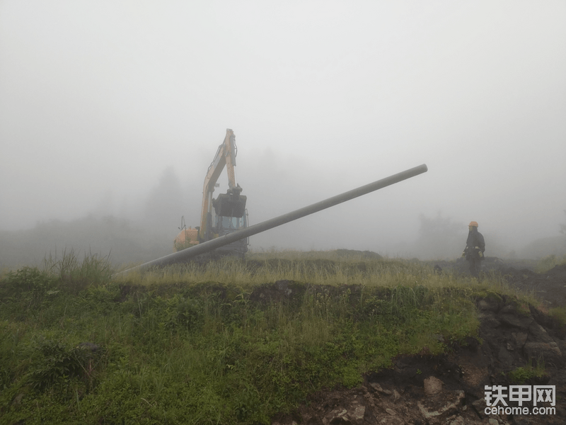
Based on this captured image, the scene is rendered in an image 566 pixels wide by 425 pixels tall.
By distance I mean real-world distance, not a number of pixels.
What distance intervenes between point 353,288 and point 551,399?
10.2ft

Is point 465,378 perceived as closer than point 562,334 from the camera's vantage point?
Yes

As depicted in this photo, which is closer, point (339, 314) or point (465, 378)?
point (465, 378)

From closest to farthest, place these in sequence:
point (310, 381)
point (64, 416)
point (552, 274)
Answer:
point (64, 416)
point (310, 381)
point (552, 274)

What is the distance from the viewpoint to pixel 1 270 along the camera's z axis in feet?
23.3

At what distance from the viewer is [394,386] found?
4.20m

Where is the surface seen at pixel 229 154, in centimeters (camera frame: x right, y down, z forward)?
(-222, -243, 1222)

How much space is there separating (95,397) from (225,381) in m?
1.53

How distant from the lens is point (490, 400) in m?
4.04

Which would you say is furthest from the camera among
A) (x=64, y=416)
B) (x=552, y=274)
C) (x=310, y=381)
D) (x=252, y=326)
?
(x=552, y=274)

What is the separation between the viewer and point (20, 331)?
4664mm

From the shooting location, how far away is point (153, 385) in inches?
147

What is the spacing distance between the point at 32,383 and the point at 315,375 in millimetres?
3558

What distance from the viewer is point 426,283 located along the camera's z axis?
19.8ft

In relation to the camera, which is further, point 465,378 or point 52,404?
point 465,378

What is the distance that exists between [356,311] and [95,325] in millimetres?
4571

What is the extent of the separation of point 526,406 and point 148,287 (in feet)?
21.7

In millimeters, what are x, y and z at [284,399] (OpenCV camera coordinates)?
(23, 2457, 3871)

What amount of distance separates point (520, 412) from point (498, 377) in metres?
0.48

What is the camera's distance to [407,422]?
3.71 meters

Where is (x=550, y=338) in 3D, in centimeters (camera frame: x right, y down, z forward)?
(455, 214, 500)

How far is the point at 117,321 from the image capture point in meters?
5.20

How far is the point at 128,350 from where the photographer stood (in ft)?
14.4
